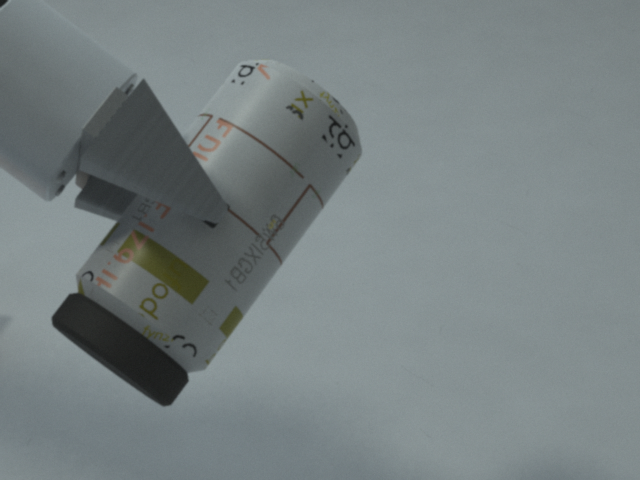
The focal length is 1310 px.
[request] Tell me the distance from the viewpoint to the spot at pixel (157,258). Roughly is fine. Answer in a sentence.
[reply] Its depth is about 47cm.
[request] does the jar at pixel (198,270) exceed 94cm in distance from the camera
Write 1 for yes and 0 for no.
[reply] 0
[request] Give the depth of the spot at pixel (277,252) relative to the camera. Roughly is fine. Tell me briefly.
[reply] About 49cm from the camera.
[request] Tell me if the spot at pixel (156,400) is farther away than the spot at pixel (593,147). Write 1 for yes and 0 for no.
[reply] 0
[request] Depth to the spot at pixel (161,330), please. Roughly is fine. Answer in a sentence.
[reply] Its depth is about 47cm.
